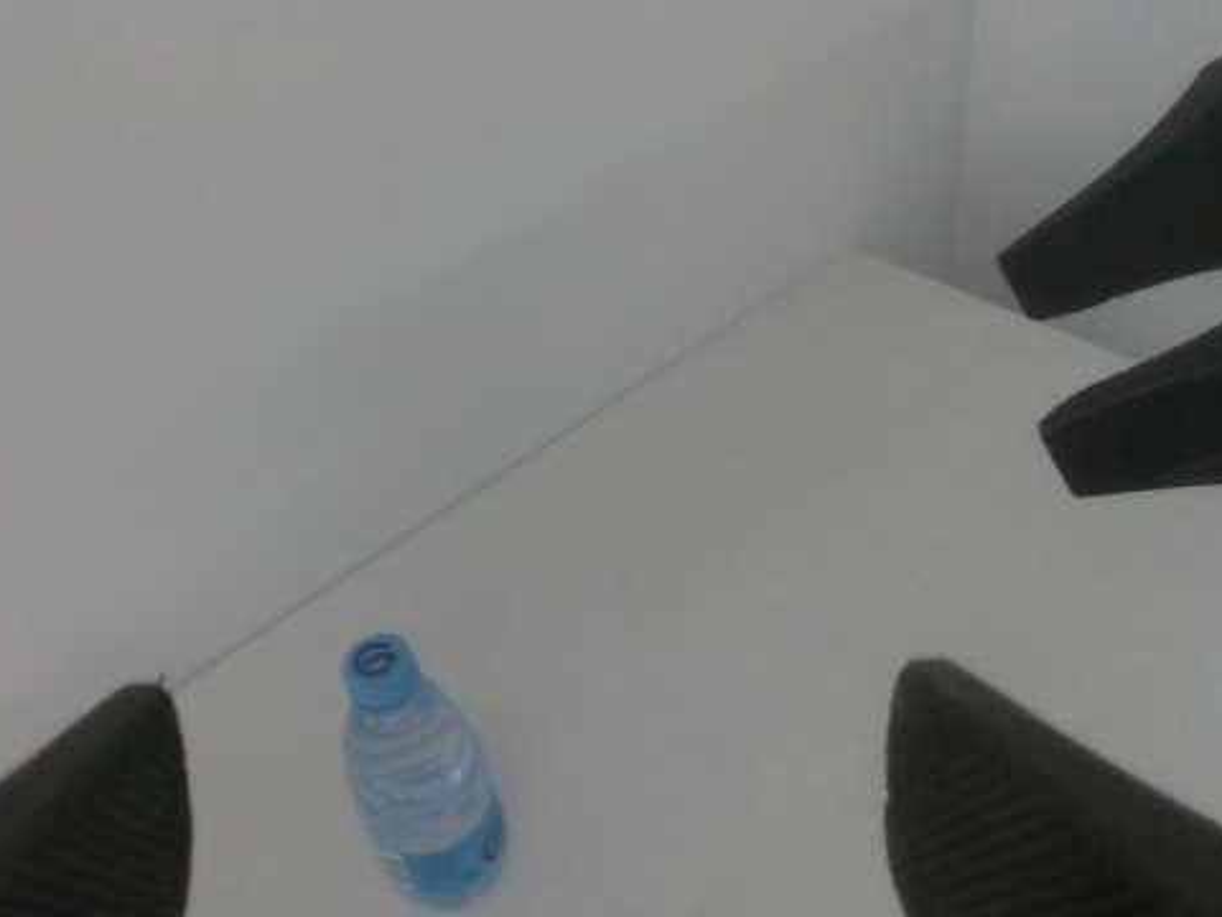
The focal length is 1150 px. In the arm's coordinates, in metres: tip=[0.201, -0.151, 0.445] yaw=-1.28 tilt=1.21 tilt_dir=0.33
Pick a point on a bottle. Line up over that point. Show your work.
Bottle: pixel (418, 773)
Where the gripper would land: below the picture
Offset right in the picture: about -0.088 m
Offset up in the picture: about 0.230 m
Picture right, in the arm's axes = (cos(yaw), sin(yaw)) = (cos(-1.28), sin(-1.28)) = (0.287, -0.958)
Picture up, in the arm's axes = (-sin(yaw), cos(yaw)) = (0.958, 0.287)
Move = offset right * picture right + offset up * picture up = -0.088 * (0.287, -0.958) + 0.230 * (0.958, 0.287) = (0.195, 0.150) m
Target = tip + move = (0.201, -0.151) + (0.195, 0.150) = (0.396, -0.001) m
Length of the move = sqrt(0.195^2 + 0.150^2) = 0.246 m
Lined up before moving (within 0.02 m)? 0.246 >= 0.02, so no
